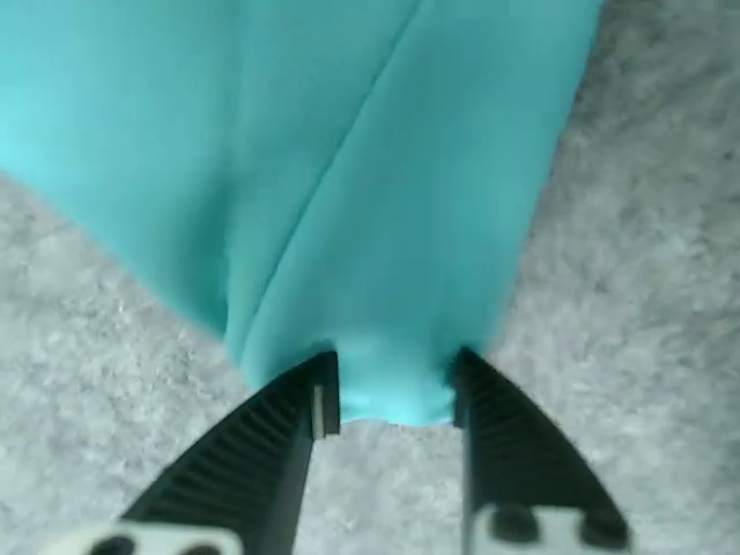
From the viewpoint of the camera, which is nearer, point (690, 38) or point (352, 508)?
point (690, 38)

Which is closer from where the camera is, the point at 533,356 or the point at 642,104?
the point at 642,104

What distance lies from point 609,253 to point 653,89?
0.033m

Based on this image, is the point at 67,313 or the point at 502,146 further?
the point at 67,313

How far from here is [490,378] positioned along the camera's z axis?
109 millimetres

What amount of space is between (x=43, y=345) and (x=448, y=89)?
4.59 inches

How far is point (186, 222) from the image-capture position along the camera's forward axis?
11.7cm

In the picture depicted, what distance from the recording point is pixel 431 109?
10.4 cm

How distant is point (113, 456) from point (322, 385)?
0.237ft

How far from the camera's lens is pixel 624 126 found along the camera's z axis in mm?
102

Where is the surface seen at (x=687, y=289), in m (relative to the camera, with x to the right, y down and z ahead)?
(0.068, 0.002, 0.111)

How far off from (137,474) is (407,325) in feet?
0.299

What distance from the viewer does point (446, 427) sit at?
0.428 feet

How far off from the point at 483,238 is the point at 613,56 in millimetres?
41

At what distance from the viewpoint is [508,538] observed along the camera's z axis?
0.072 m

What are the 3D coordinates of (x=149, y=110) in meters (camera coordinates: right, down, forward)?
(-0.045, -0.035, 0.108)

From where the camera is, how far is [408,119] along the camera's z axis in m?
0.104

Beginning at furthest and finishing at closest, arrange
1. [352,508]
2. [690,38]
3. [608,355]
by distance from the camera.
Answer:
[352,508]
[608,355]
[690,38]

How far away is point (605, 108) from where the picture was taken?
101 millimetres

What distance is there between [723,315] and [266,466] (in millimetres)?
100

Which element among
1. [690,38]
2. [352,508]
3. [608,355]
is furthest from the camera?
[352,508]

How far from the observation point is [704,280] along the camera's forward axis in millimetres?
110

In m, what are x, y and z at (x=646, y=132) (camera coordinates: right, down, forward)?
(0.054, -0.028, 0.102)
